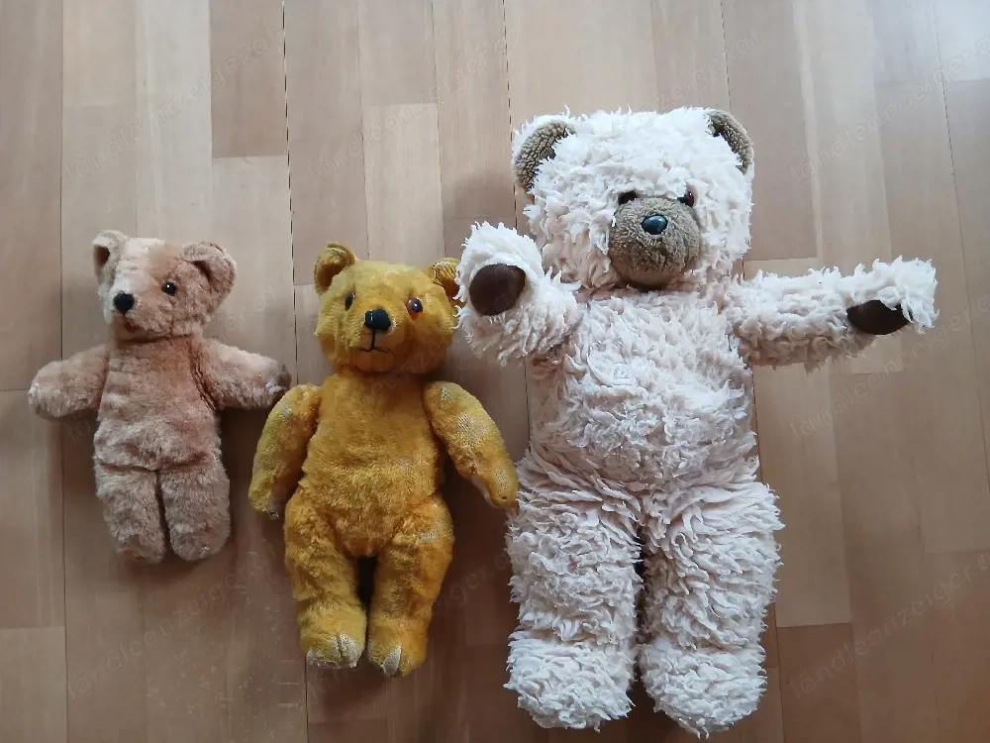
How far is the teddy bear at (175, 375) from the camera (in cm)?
60.3
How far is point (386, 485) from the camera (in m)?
0.530
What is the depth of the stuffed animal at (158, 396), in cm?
60.3
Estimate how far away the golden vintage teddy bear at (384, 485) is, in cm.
59.0
